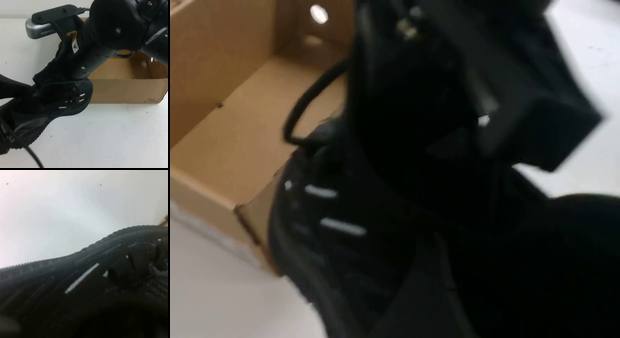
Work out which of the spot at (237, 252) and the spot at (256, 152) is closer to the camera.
The spot at (237, 252).
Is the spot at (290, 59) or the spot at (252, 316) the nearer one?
The spot at (252, 316).
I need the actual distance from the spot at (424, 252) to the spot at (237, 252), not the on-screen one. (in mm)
331 mm.
